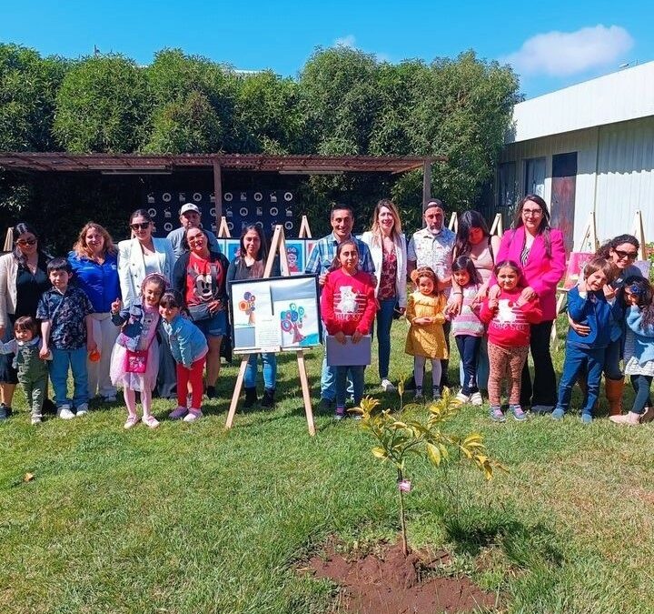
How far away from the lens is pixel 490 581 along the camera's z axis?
2783 millimetres

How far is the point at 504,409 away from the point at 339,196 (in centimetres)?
1169

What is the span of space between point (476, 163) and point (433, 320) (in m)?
11.4

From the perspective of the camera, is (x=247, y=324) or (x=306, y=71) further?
(x=306, y=71)

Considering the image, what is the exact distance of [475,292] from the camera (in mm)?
5379

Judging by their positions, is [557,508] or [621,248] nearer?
[557,508]

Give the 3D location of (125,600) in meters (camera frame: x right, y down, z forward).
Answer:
(-0.97, 1.42, 2.76)

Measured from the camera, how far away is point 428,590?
2.76 m

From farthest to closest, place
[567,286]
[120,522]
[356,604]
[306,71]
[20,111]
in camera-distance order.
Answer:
[306,71], [20,111], [567,286], [120,522], [356,604]

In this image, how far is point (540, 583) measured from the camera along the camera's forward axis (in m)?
2.72

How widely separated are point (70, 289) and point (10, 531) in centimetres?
259

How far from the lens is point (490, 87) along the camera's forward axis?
15539 mm

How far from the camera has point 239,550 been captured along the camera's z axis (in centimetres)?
310

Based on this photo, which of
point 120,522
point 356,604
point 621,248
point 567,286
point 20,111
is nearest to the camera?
point 356,604

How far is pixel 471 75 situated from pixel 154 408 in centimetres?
1362

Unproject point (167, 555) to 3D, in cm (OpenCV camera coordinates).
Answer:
(-87, 135, 311)

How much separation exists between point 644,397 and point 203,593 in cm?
403

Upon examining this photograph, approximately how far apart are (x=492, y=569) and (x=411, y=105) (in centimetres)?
1500

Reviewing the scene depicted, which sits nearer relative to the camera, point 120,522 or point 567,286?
point 120,522

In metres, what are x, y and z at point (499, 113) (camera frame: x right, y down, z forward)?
(4.76, -5.36, 15.81)

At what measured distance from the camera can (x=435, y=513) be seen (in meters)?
3.28

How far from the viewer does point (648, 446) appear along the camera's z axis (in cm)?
446

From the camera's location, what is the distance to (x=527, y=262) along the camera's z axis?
493 cm
